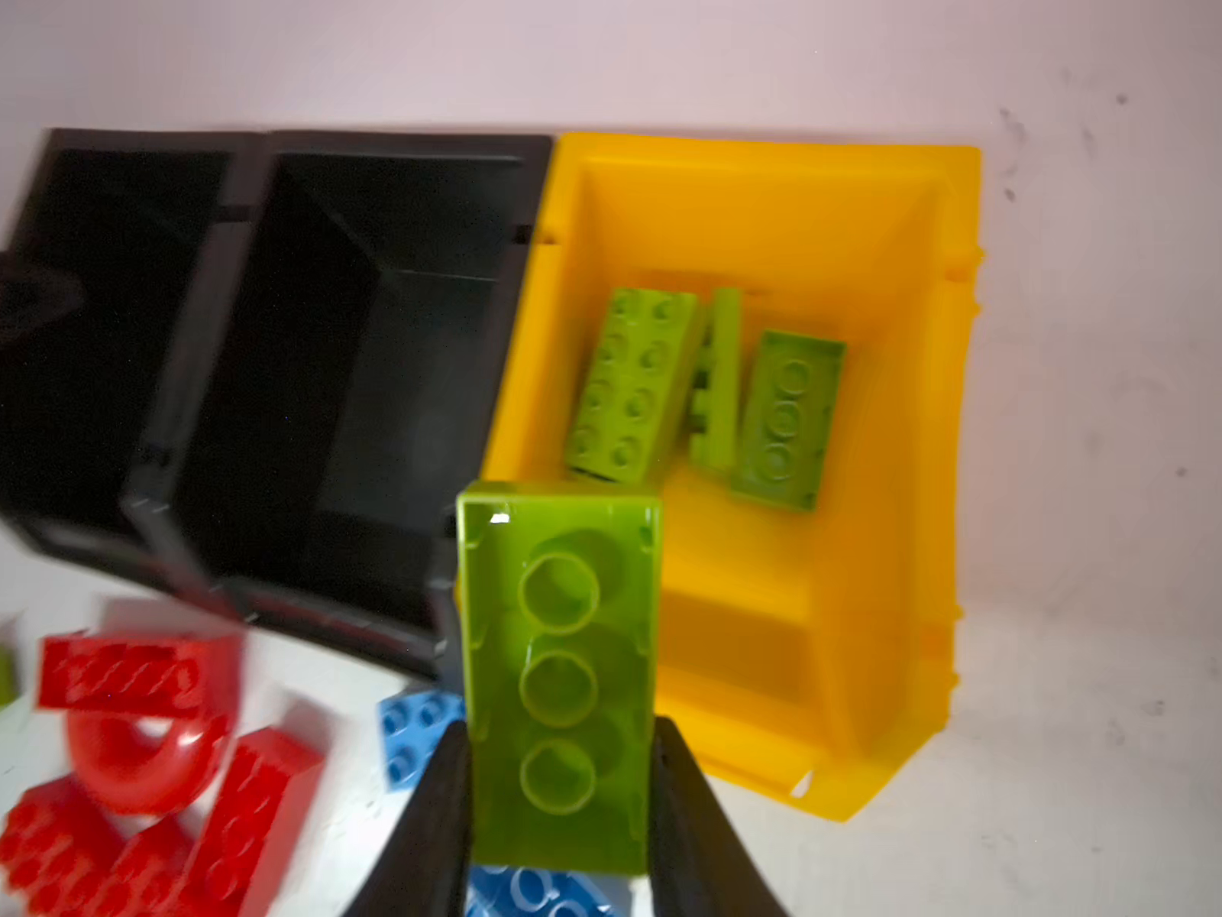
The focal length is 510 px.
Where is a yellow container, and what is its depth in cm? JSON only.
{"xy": [809, 613], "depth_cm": 19.5}
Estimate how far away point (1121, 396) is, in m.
0.187
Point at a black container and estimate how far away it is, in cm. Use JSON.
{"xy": [300, 494], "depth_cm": 23.7}
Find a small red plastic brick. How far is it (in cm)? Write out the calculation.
Pixel: (250, 835)
Endpoints: (210, 813), (294, 846)
Apparent size = sqrt((294 - 210)**2 + (846 - 813)**2) = 90 px
Real size ~ 3.6 cm
Distance = focal length * real size / apparent size = 510 * 3.6 / 90 = 20.4 cm
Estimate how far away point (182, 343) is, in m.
0.194
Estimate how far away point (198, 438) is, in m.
0.189
